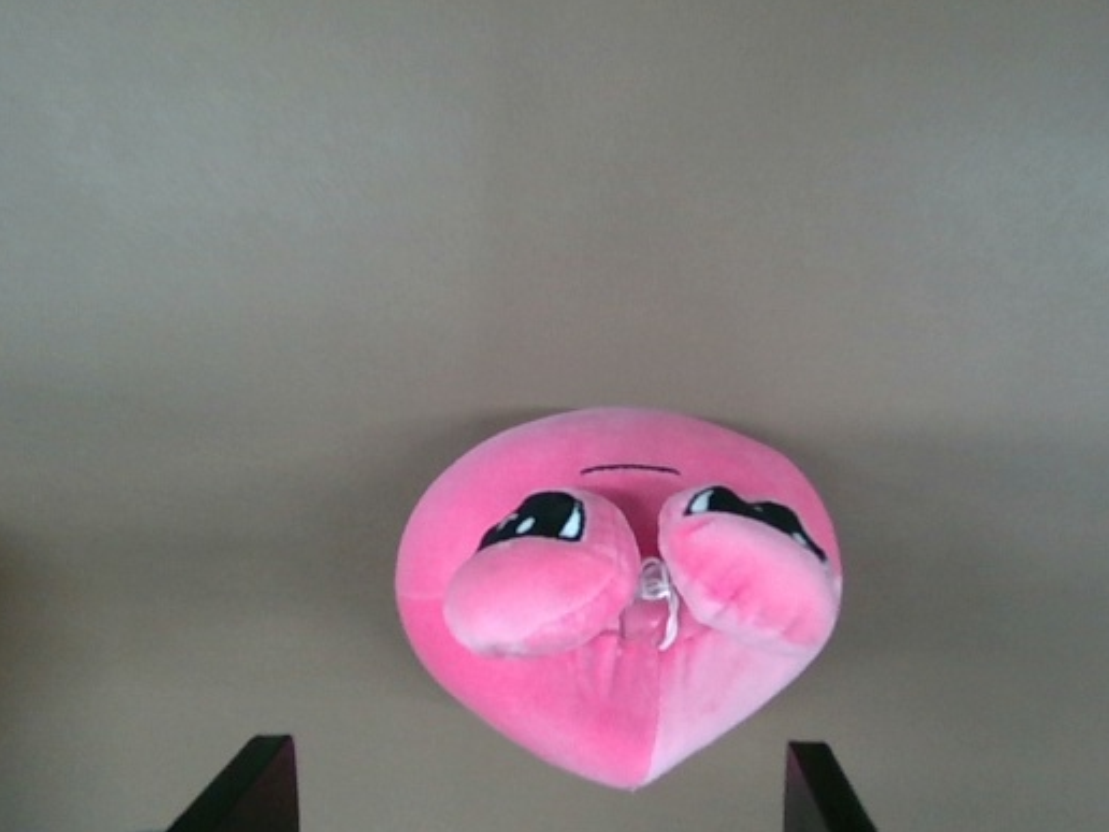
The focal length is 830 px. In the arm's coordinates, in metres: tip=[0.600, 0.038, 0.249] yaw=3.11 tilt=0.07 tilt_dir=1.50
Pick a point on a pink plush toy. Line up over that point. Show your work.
Pink plush toy: pixel (600, 564)
Going straight down, the gripper lands at: (562, 648)
Error right in the picture ≈ 0.010 m
Error up in the picture ≈ 0.021 m
Picture right, in the arm's axes = (cos(yaw), sin(yaw)) = (cos(3.11), sin(3.11)) = (-1.000, 0.032)
Picture up, in the arm's axes = (-sin(yaw), cos(yaw)) = (-0.032, -1.000)
Move = error right * picture right + error up * picture up = 0.010 * (-1.000, 0.032) + 0.021 * (-0.032, -1.000) = (-0.011, -0.021) m
Target = tip + move = (0.600, 0.038) + (-0.011, -0.021) = (0.589, 0.017) m
Distance to move = sqrt((-0.011)^2 + (-0.021)^2) = 0.024 m
Lined up already (within 0.02 m)? 0.024 >= 0.02, so no
